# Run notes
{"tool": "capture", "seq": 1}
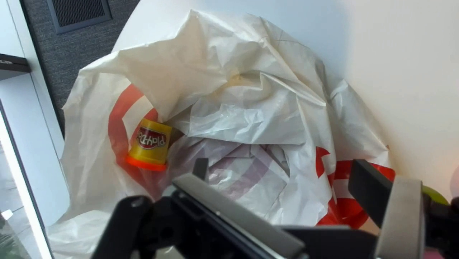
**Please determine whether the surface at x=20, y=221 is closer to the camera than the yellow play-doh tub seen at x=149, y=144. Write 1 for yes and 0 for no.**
0

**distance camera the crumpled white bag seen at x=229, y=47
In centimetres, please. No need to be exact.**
That's 27 cm.

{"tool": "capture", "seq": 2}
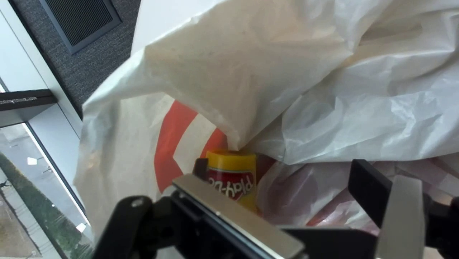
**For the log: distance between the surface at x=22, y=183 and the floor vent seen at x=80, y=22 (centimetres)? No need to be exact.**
It comes to 69 cm.

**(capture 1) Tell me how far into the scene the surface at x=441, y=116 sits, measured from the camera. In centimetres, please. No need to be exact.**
Looks like 33 cm.

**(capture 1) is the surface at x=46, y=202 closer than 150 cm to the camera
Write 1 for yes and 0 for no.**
1

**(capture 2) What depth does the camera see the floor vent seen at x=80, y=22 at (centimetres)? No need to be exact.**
It's about 96 cm away.

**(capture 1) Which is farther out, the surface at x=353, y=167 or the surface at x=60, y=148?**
The surface at x=60, y=148, I'd say.

